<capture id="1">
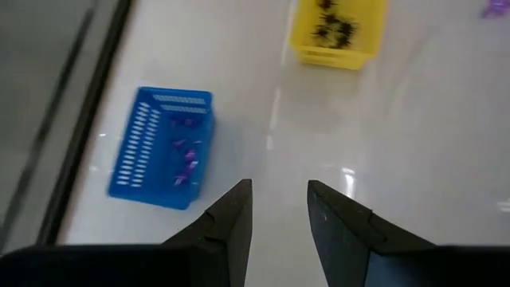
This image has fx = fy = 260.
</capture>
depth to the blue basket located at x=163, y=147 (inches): 15
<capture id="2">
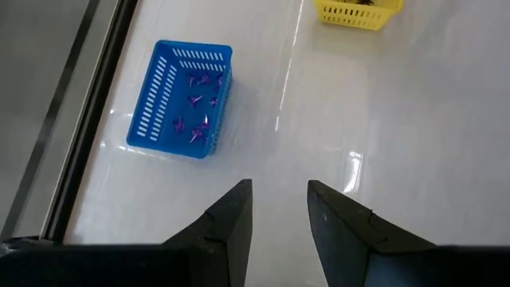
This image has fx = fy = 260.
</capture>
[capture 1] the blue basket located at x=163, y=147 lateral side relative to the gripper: left
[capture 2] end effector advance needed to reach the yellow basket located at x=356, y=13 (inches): 11
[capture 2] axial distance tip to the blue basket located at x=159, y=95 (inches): 11
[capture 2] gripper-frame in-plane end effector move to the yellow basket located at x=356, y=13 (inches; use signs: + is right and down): +5, -4
